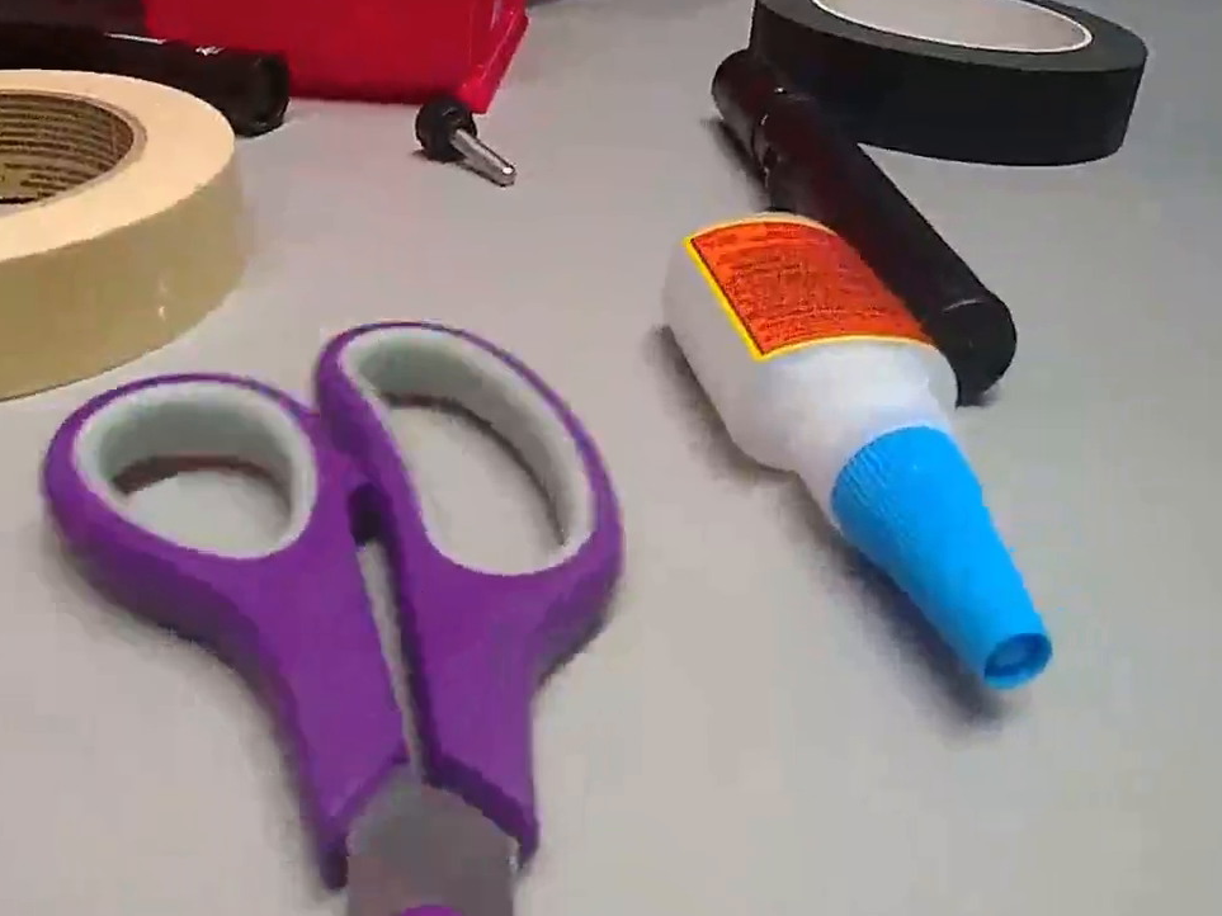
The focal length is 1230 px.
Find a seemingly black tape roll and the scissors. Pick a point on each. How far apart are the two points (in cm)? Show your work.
Seemingly black tape roll: at (943, 69), depth ≈ 29.6 cm
Scissors: at (424, 837), depth ≈ 12.7 cm
Gap in the image plane ≈ 20.8 cm
Depth gap = 29.6 - 12.7 = 16.9 cm
Total distance = sqrt(gap in the image plane^2 + depth gap^2) = sqrt(20.8^2 + 16.9^2) = 26.8 cm
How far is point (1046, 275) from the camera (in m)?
0.25
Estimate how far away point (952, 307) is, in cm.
19.7
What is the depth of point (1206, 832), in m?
0.14
